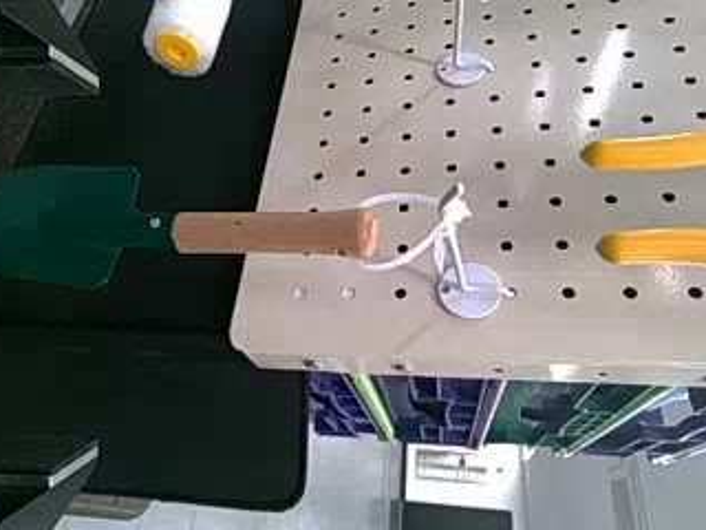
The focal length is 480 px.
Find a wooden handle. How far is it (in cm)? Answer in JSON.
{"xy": [272, 232], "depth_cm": 19.4}
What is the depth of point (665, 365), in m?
0.222
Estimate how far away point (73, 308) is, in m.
0.339
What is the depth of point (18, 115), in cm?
44.2
